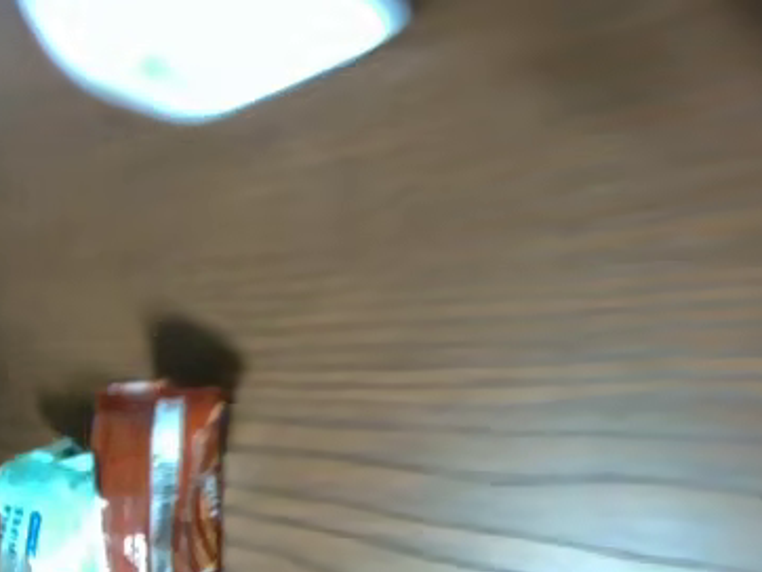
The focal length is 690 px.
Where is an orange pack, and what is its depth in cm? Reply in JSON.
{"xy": [158, 421], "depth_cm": 24.1}
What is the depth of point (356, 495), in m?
0.246
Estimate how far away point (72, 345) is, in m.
0.292
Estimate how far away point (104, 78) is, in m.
0.194
